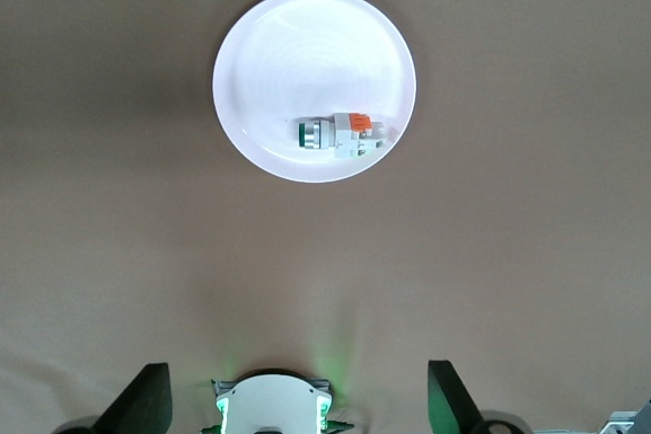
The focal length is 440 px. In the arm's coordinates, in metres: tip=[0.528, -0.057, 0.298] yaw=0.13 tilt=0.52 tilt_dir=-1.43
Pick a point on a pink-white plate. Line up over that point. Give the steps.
Pink-white plate: pixel (302, 63)
Going straight down, the gripper lands at: (310, 83)
Error right in the picture: about -0.006 m
Error up in the picture: about 0.019 m
Picture right, in the arm's axes = (cos(yaw), sin(yaw)) = (cos(0.13), sin(0.13)) = (0.992, 0.130)
Picture up, in the arm's axes = (-sin(yaw), cos(yaw)) = (-0.130, 0.992)
Move = error right * picture right + error up * picture up = -0.006 * (0.992, 0.130) + 0.019 * (-0.130, 0.992) = (-0.008, 0.018) m
Goal = tip + move = (0.528, -0.057) + (-0.008, 0.018) = (0.520, -0.039) m
Length of the move = sqrt((-0.008)^2 + 0.018^2) = 0.01970 m
Lined up before the move (within 0.02 m)? 0.01970 < 0.02, so yes
